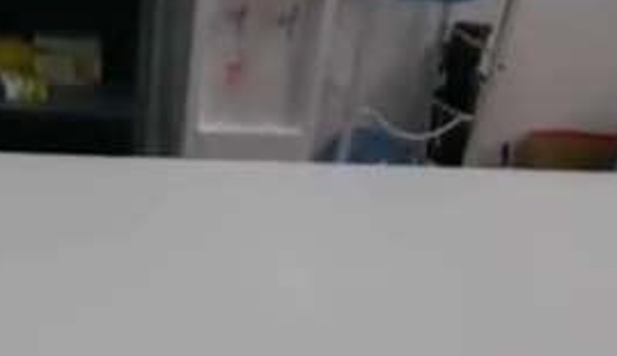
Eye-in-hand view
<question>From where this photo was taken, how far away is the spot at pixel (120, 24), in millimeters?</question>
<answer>Approx. 1747 millimeters</answer>
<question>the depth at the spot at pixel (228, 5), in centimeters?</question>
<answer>Approx. 148.0 centimeters</answer>
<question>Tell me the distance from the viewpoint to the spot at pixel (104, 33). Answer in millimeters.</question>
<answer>Approx. 1742 millimeters</answer>
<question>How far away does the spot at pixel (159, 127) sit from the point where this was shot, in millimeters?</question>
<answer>Approx. 1724 millimeters</answer>
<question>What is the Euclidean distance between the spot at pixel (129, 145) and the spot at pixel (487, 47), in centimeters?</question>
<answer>Approx. 87.4 centimeters</answer>
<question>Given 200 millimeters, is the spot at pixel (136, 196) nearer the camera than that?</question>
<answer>No</answer>
